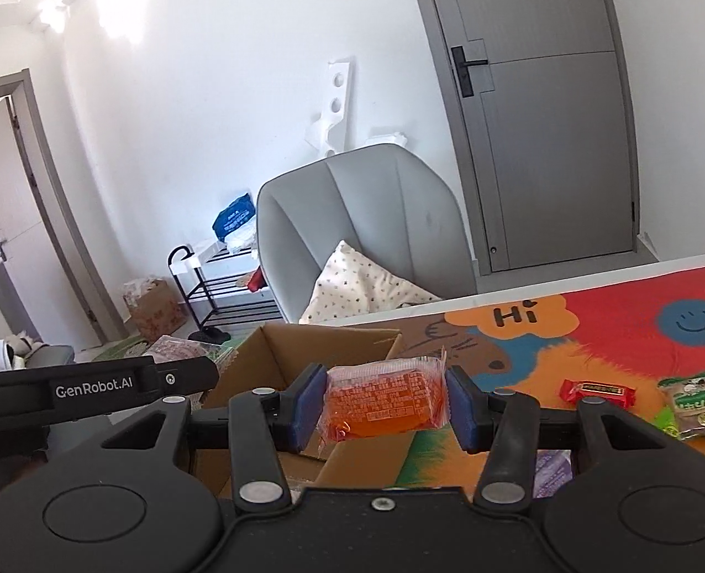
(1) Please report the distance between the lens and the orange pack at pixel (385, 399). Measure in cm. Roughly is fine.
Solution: That's 12 centimeters.
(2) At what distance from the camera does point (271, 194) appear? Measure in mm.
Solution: About 863 millimeters from the camera.
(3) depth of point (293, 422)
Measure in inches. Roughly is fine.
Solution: 4 inches or so.
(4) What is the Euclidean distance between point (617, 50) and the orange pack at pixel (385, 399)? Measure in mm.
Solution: 1905 millimeters
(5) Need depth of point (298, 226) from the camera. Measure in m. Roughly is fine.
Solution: Its depth is about 0.87 meters.
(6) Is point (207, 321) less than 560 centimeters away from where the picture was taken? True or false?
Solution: True
